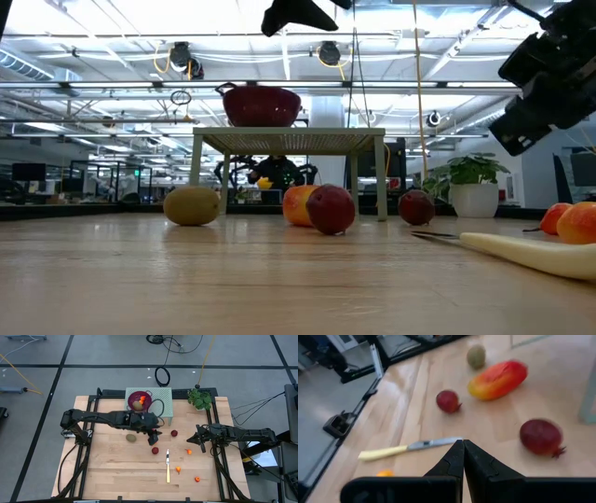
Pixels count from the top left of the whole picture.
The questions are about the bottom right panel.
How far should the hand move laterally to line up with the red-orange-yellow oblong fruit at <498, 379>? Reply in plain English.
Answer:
0.085 m right, approximately.
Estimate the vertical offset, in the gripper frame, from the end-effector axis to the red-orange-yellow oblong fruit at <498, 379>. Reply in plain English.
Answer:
Roughly 0.026 m up.
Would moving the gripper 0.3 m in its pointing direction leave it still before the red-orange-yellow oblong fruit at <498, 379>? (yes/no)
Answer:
No
